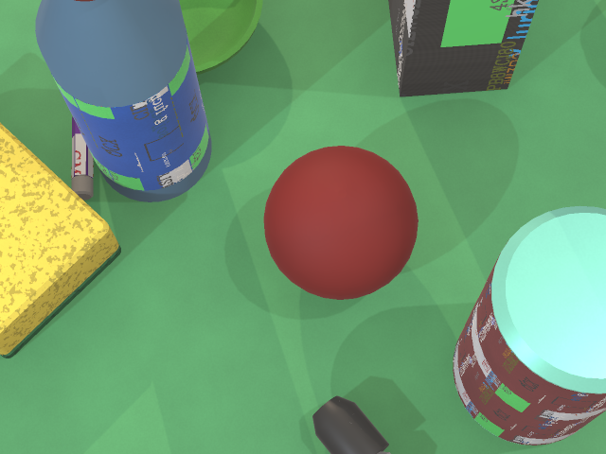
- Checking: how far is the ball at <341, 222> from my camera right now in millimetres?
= 428
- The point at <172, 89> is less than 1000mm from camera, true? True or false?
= True.
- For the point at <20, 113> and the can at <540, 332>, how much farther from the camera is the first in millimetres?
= 167
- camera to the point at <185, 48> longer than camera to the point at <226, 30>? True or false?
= False.
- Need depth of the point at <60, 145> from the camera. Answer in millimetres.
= 513
